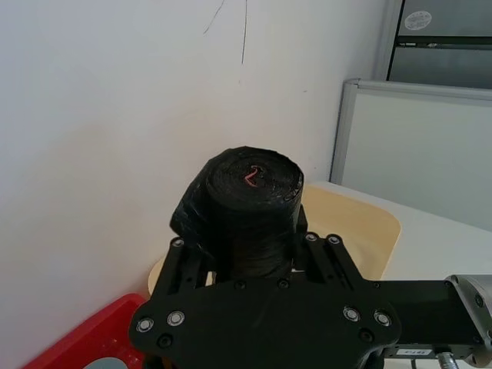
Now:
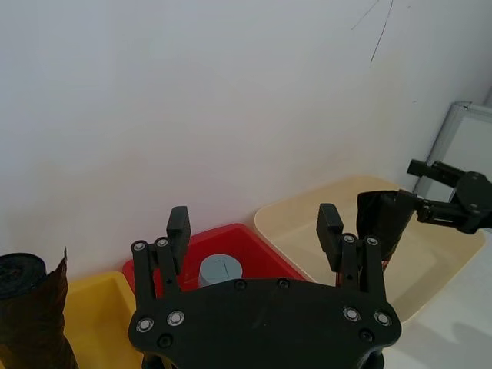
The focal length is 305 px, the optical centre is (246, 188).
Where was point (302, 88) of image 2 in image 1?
[162, 115]
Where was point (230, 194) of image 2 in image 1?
[106, 266]
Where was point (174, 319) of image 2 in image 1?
on the gripper
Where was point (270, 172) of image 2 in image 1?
[155, 220]
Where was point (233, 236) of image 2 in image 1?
[126, 312]
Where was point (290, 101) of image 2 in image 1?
[151, 134]
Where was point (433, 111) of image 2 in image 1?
[328, 95]
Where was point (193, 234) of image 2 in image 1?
[68, 331]
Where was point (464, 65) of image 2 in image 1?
[344, 44]
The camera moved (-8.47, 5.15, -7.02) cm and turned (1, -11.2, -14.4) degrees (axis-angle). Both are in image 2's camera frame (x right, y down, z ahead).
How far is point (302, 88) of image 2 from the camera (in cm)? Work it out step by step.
Same point in image 1: (162, 115)
Lens distortion: small
With the camera's turn undone = (162, 115) rotated by (-1, 11.2, 14.4) degrees = (242, 112)
Disparity in x = 242 - 302 = -60 px
Pixels from centre = 242 - 246 = -4 px
Depth = (focal length * move right - pixels from centre * move ahead) / disparity = (305 * (-8.47) - (-4) * (-7.02)) / (-60) = (-2583.35 - 28.08) / (-60) = -2611.43 / (-60) = 43.5 cm
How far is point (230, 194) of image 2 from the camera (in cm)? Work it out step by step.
Same point in image 1: (106, 266)
Lens distortion: small
With the camera's turn undone = (106, 266) rotated by (-1, 11.2, 14.4) degrees = (158, 238)
Disparity in x = 158 - 230 = -72 px
Pixels from centre = 158 - 246 = -88 px
Depth = (focal length * move right - pixels from centre * move ahead) / disparity = (305 * (-8.47) - (-88) * (-7.02)) / (-72) = (-2583.35 - 617.76) / (-72) = -3201.11 / (-72) = 44.5 cm
